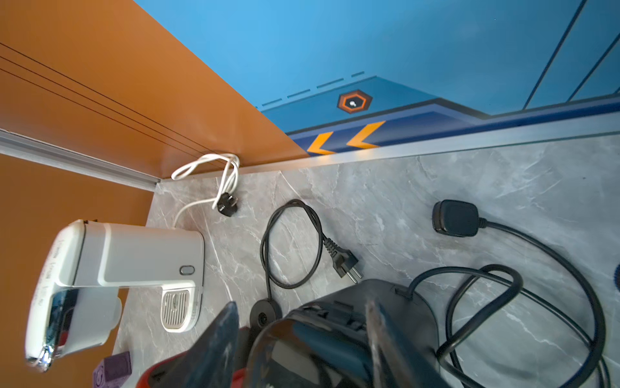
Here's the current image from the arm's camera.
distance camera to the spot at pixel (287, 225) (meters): 0.430
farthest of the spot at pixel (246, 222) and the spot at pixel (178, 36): spot at pixel (246, 222)
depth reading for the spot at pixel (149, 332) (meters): 0.555
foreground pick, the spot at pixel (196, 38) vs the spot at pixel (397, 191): spot at pixel (196, 38)
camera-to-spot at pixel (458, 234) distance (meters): 0.263
